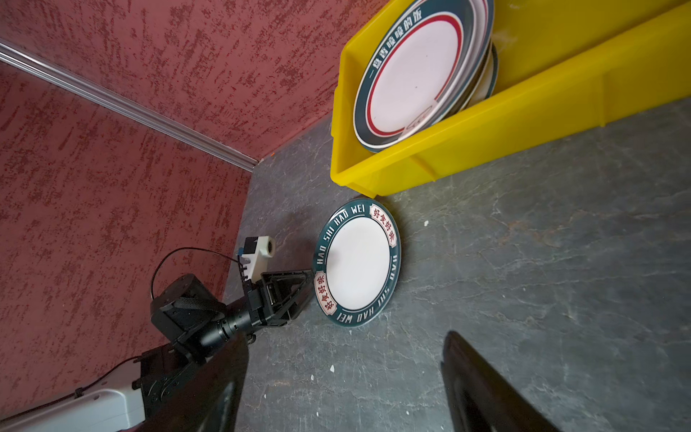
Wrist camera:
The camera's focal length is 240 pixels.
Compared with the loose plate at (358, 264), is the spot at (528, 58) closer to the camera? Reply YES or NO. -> YES.
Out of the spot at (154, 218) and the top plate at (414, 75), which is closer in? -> The top plate at (414, 75).
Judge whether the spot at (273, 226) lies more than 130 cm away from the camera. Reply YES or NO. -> NO.
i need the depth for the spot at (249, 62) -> 49.5 cm.
